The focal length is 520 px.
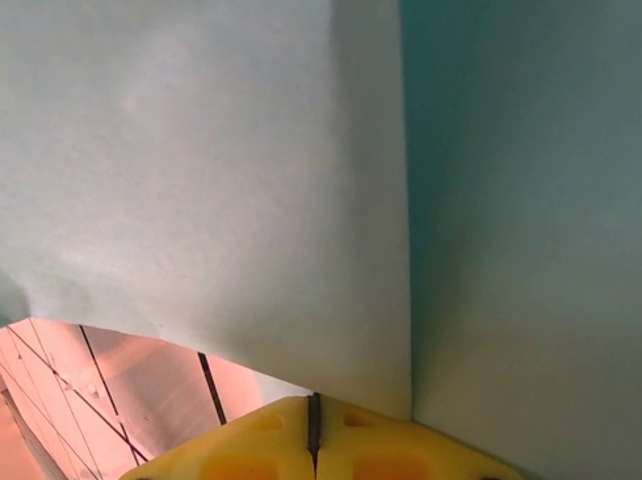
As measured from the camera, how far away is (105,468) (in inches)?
11.96

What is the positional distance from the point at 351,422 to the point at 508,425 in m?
0.02

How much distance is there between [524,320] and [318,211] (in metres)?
0.03

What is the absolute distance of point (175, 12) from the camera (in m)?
0.07

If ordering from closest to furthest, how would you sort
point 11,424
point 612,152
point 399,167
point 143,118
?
point 612,152 < point 399,167 < point 143,118 < point 11,424

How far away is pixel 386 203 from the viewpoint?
2.77 inches

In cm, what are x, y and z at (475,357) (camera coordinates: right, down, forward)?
(1.9, 1.5, 6.6)

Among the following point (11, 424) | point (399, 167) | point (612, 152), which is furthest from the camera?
point (11, 424)

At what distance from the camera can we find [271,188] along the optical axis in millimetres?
82

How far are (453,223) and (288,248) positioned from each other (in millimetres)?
33

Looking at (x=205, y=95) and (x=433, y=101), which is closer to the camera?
(x=433, y=101)

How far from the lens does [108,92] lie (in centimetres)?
8.9

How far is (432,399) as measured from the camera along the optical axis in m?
0.07

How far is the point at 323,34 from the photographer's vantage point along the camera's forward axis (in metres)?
0.06

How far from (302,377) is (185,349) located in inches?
1.94

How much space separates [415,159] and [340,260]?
0.077 feet

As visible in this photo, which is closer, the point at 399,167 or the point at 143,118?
the point at 399,167

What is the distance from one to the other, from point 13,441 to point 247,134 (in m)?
0.79

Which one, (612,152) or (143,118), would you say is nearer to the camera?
(612,152)

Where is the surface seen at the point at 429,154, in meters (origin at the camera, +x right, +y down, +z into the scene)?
(0.012, -0.010, 0.059)

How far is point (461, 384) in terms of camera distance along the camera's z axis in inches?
2.75

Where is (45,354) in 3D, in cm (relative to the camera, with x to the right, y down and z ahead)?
(-15.9, 6.6, 29.3)

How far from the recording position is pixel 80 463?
1.239 feet
